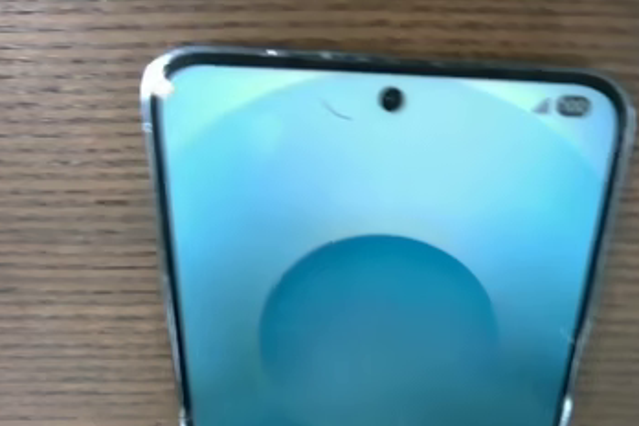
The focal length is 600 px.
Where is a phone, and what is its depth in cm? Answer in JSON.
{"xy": [388, 188], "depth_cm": 9.1}
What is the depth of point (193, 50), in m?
0.089
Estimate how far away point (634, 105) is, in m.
0.096
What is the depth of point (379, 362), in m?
0.104
